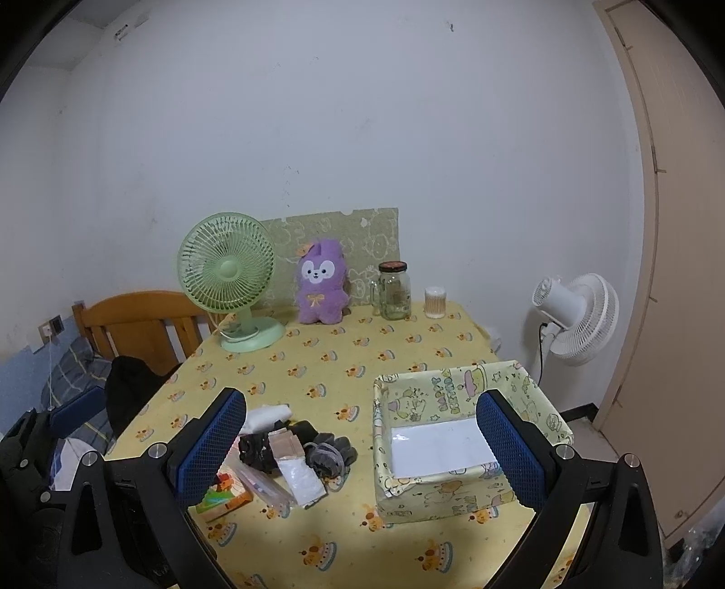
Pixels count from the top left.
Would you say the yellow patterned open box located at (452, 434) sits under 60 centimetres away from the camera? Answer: yes
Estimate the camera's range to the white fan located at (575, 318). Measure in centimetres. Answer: The white fan located at (575, 318) sits about 62.4 centimetres away.
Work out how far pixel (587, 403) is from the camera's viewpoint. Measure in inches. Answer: About 39.9 inches from the camera.
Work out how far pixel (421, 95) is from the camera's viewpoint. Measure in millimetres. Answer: It's roughly 595 millimetres from the lens.
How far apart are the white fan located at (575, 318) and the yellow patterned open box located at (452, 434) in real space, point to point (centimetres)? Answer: It's about 58.5 centimetres.
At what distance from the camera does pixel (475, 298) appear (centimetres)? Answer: About 82.1 centimetres.
